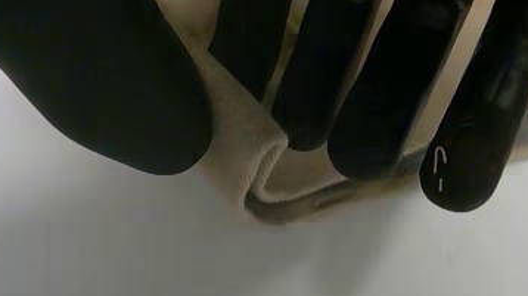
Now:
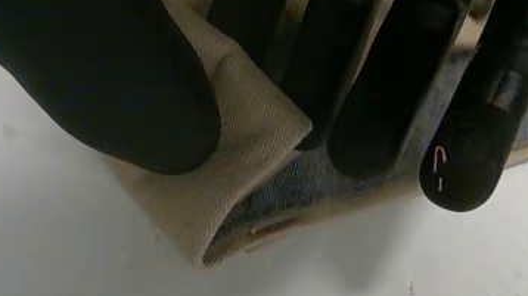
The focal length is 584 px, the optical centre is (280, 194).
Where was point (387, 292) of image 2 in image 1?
[419, 264]
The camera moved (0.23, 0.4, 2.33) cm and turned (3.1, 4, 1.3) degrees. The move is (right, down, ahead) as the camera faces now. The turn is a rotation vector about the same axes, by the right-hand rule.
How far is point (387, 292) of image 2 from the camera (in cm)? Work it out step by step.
Same point in image 1: (419, 264)
Lens distortion: small
Corrected for the turn = (419, 264) rotated by (-3.1, -4, -1.3) degrees = (379, 292)
Disparity in x = 379 − 387 = -8 px, too small to triangulate
Estimated depth ≈ 14.4 cm
